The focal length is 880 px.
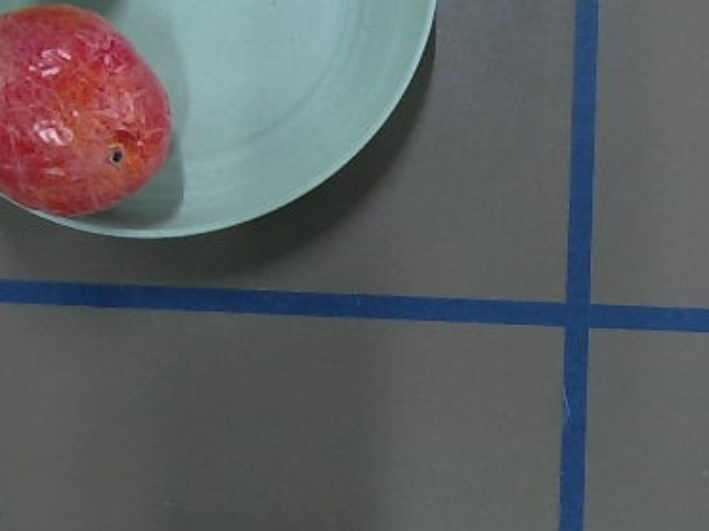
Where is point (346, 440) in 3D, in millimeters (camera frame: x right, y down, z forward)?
(-3, 74, 375)

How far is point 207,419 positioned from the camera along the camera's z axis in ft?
1.247

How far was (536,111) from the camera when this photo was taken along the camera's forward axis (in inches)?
14.97

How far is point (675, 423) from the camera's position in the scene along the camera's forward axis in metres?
0.365

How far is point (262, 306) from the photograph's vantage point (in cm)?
38.2

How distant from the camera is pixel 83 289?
0.388 meters

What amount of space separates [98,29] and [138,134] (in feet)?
0.135

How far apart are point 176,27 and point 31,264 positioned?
0.397 feet

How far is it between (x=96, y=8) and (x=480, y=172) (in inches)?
7.22

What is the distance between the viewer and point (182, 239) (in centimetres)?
38.6

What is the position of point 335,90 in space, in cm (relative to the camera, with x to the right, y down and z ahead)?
(-0.8, -7.5, 37.9)

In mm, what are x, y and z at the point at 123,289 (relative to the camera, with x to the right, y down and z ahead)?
(-99, 10, 387)

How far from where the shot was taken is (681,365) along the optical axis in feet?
1.205

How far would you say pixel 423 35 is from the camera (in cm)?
36.3

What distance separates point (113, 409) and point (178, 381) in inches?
1.18

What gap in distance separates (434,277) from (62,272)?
0.528ft

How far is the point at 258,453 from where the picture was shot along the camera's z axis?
0.377m

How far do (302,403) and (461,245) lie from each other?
96mm
